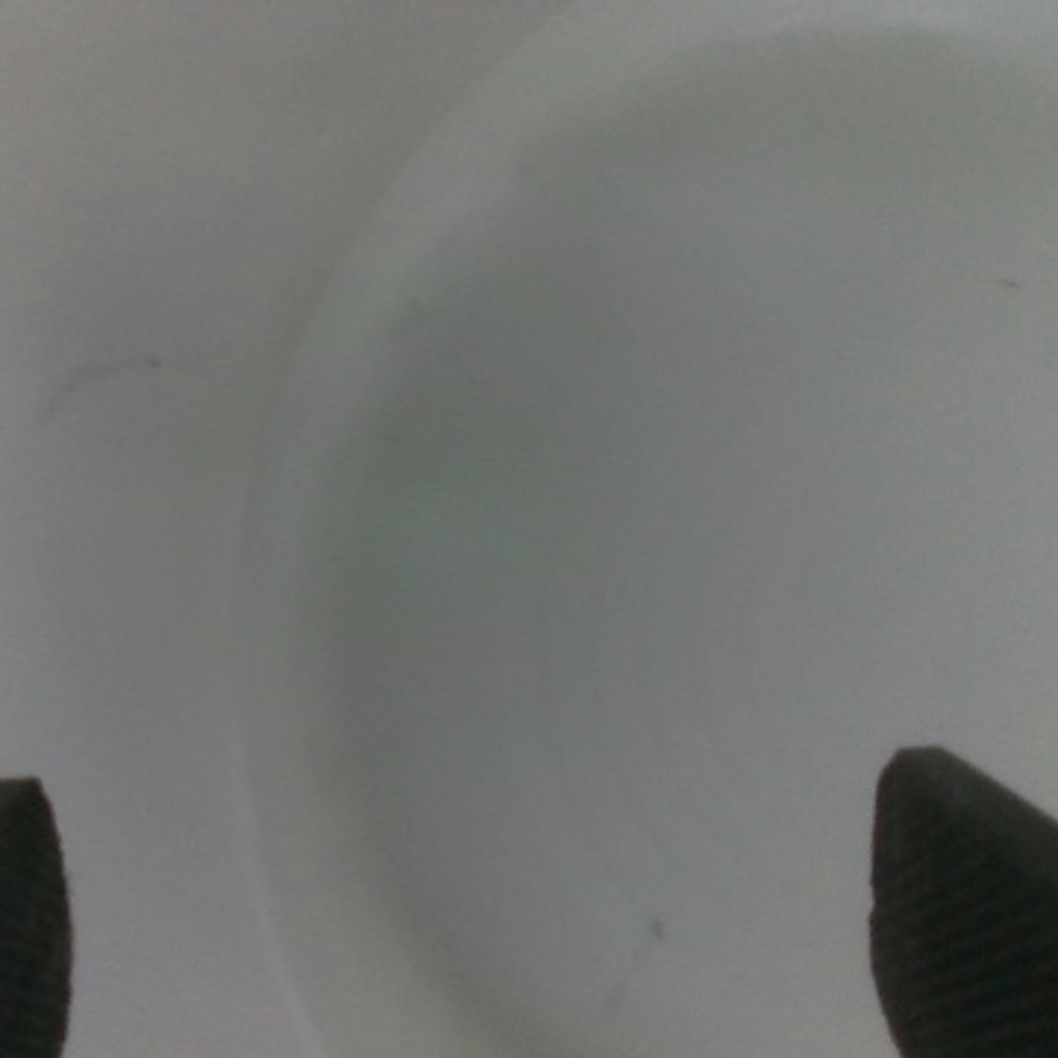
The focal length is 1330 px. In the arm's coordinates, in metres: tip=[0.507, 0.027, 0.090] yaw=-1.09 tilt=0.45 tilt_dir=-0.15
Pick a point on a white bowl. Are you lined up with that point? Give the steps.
White bowl: pixel (844, 504)
Spot straight below the gripper: (347, 771)
Gap right in the image ≈ 0.071 m
Gap up in the image ≈ 0.033 m
Image right, in the arm's axes = (cos(yaw), sin(yaw)) = (cos(-1.09), sin(-1.09)) = (0.462, -0.887)
Image up, in the arm's axes = (-sin(yaw), cos(yaw)) = (0.887, 0.462)
Move = gap right · image right + gap up · image up = 0.071 · (0.462, -0.887) + 0.033 · (0.887, 0.462) = (0.062, -0.048) m
Target = tip + move = (0.507, 0.027) + (0.062, -0.048) = (0.569, -0.021) m
Distance to move = √(0.062² + (-0.048)²) = 0.078 m
Lined up (within 0.02 m)? 0.078 ≥ 0.02, so no
